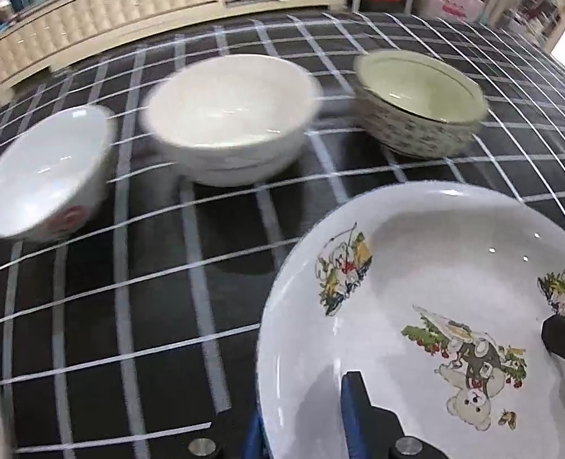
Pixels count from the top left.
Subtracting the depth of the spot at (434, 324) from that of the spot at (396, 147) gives 0.102 m.
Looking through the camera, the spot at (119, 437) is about 0.143 m away.
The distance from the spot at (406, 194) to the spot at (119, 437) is 0.185 m.
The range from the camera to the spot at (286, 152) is 0.199 m.
